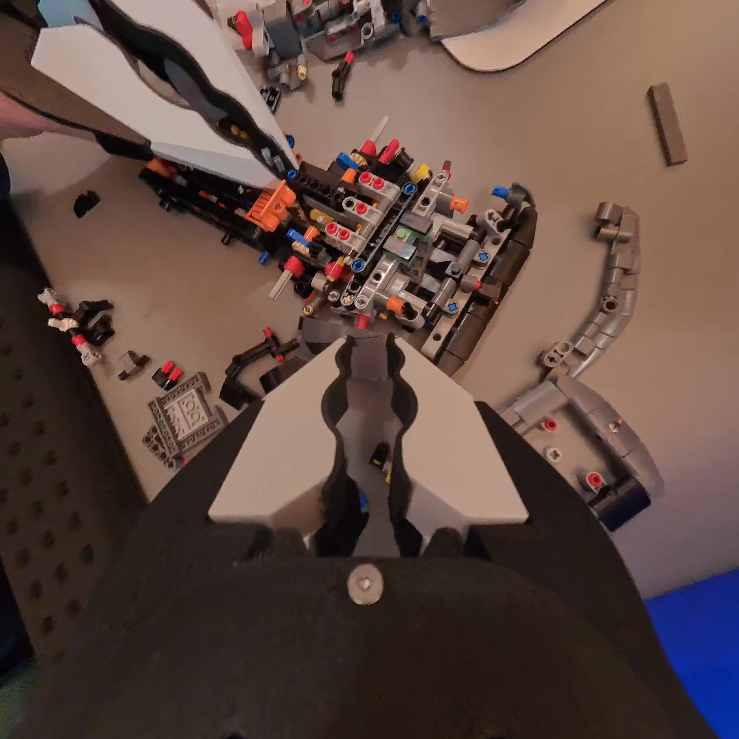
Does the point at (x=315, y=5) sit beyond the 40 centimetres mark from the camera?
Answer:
nope
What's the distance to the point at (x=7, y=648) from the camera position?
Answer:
29.9 centimetres
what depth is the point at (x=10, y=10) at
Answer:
11.7 centimetres
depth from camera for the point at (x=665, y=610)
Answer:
13.9 centimetres
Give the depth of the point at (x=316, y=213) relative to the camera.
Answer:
17.9 centimetres
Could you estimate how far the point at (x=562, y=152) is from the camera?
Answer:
18.1 centimetres
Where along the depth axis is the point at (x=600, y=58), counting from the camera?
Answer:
18.3 centimetres
